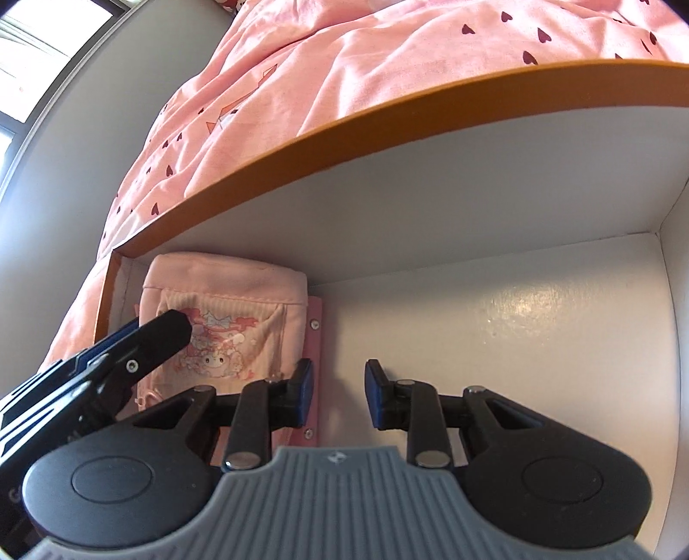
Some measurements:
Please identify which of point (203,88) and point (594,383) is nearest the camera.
Point (594,383)

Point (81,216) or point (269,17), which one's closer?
Point (269,17)

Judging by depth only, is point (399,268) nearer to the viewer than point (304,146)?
No

